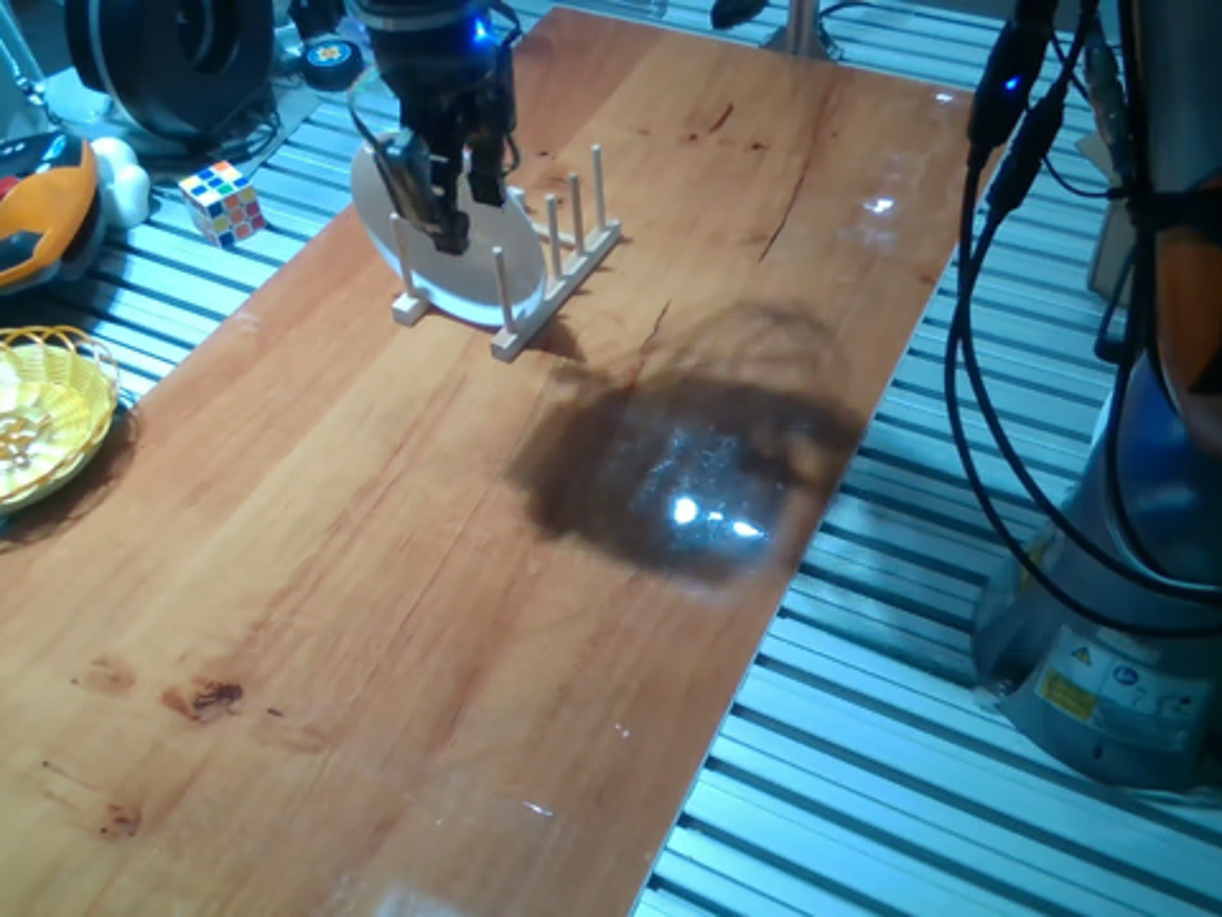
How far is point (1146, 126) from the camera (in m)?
0.499
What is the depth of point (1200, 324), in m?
0.493
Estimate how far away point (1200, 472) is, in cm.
52.7
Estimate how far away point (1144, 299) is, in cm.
52.4
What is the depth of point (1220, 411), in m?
0.500
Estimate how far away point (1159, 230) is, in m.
0.502
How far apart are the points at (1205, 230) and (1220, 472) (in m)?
0.110
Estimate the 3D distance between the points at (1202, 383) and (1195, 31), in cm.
14.4
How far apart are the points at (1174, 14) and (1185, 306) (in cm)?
11.8
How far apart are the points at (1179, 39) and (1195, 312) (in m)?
0.110
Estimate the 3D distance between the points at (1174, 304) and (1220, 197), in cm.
4.9
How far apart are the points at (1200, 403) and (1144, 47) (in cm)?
15.3
